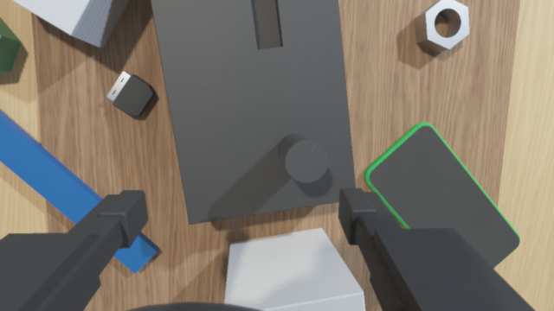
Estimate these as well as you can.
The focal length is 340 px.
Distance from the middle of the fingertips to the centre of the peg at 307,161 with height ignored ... 34 millimetres
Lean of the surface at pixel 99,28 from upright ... 0°
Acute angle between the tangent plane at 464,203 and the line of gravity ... 90°
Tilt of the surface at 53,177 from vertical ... 90°
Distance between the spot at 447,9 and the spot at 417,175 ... 126 millimetres
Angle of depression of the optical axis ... 80°
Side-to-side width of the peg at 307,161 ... 23 millimetres
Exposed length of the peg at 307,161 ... 43 millimetres
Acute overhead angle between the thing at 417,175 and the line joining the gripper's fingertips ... 48°
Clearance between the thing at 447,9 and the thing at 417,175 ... 55 millimetres
